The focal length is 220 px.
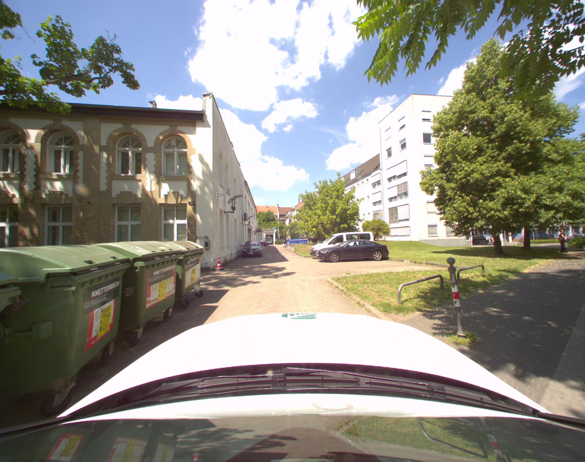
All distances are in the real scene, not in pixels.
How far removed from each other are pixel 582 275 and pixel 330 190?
793 inches

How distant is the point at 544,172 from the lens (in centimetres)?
1210

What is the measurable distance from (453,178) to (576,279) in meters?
9.14

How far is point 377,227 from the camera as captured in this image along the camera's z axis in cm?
3028

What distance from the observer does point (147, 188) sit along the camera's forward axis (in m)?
10.6

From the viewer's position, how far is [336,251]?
43.7 ft

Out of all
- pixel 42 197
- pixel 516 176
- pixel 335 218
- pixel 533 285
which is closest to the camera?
pixel 533 285

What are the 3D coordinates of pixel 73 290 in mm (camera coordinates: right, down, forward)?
(-2015, 543, 1977)

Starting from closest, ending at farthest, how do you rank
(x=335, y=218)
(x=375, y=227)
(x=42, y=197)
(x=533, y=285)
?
1. (x=533, y=285)
2. (x=42, y=197)
3. (x=335, y=218)
4. (x=375, y=227)

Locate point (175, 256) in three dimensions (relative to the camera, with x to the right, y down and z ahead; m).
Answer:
(-2.24, 0.48, 4.05)

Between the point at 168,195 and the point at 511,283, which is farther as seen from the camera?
the point at 168,195

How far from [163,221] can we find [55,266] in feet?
33.1

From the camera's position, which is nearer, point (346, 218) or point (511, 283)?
point (511, 283)

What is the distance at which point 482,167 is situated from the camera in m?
12.3

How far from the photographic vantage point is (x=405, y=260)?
12.2 m

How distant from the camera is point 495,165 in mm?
12492

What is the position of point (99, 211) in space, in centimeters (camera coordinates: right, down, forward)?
(-922, -86, 1023)

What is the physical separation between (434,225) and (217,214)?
27956 mm

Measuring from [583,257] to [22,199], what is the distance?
96.2 feet

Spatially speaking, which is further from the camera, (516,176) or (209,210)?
(516,176)

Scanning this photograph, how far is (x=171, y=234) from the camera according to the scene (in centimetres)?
1138

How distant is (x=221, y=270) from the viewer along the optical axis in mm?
10409

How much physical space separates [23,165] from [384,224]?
31.9 metres
